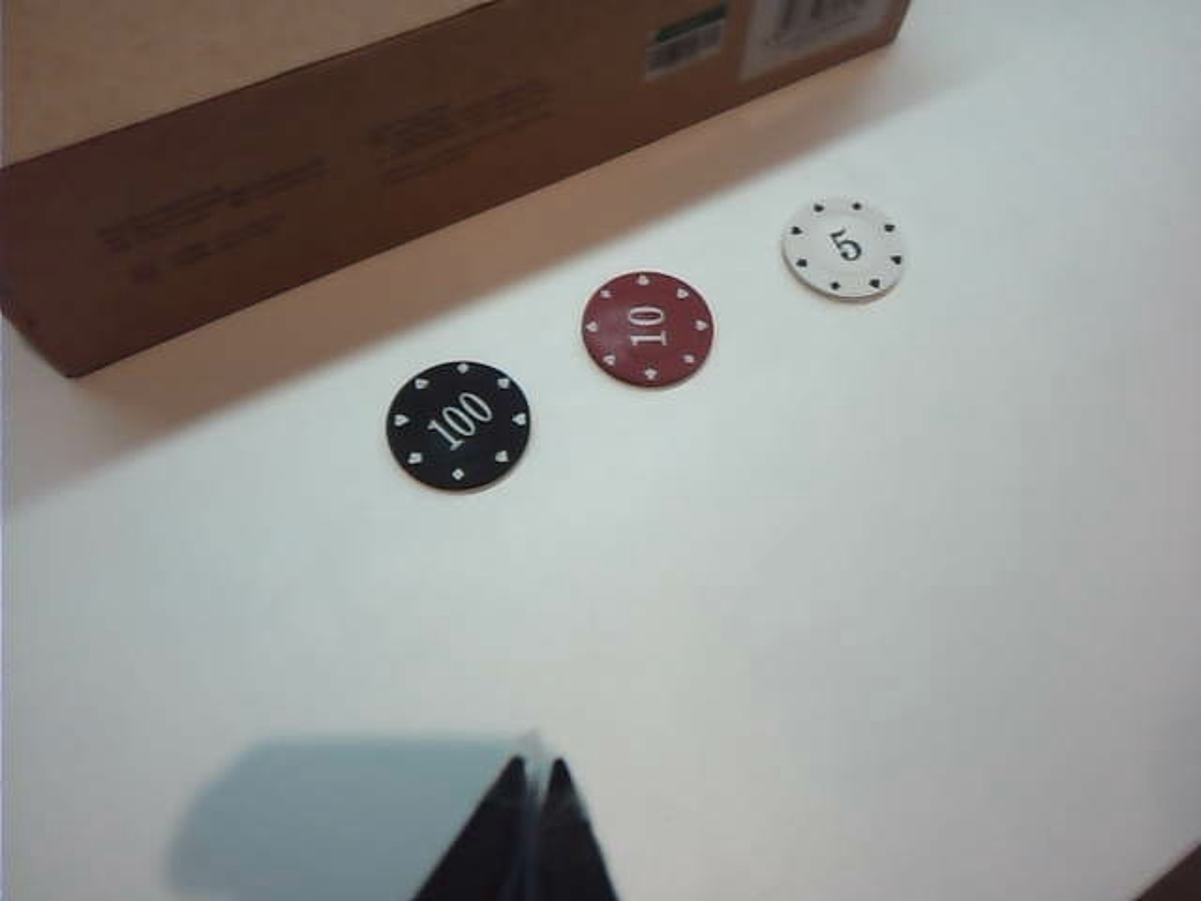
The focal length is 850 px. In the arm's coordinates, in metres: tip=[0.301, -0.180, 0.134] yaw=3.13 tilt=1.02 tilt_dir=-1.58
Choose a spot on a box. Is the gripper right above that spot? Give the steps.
Box: at (378, 152)
Going straight down, the gripper lands at: (568, 863)
Error right in the picture ~ -0.056 m
Error up in the picture ~ 0.164 m
Picture right, in the arm's axes = (cos(yaw), sin(yaw)) = (cos(3.13), sin(3.13)) = (-1.000, 0.012)
Picture up, in the arm's axes = (-sin(yaw), cos(yaw)) = (-0.012, -1.000)
Move = error right * picture right + error up * picture up = -0.056 * (-1.000, 0.012) + 0.164 * (-0.012, -1.000) = (0.054, -0.165) m
Goal = tip + move = (0.301, -0.180) + (0.054, -0.165) = (0.355, -0.345) m
Length of the move = sqrt(0.054**2 + (-0.165)**2) = 0.174 m
Lined up (within 0.02 m)? 0.174 >= 0.02, so no
